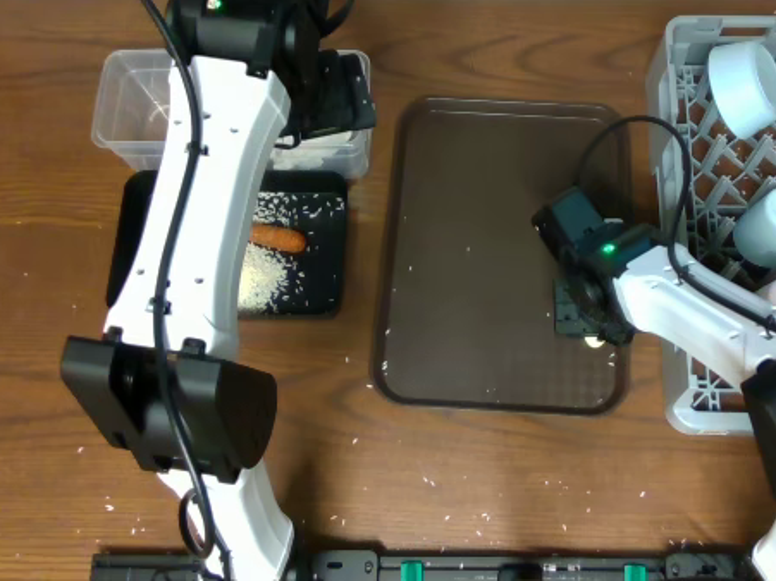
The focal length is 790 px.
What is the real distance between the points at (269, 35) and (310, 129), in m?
0.190
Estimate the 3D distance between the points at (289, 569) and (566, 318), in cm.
36.4
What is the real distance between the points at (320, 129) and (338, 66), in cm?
5.7
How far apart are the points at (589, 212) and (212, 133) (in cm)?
37.1
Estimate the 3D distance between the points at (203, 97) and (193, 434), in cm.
20.2
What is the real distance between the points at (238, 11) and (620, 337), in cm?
52.5
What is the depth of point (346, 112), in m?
0.672
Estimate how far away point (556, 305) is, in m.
0.834
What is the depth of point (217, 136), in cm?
46.7
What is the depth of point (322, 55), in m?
0.670
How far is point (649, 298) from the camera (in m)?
0.602
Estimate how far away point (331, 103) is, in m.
0.670
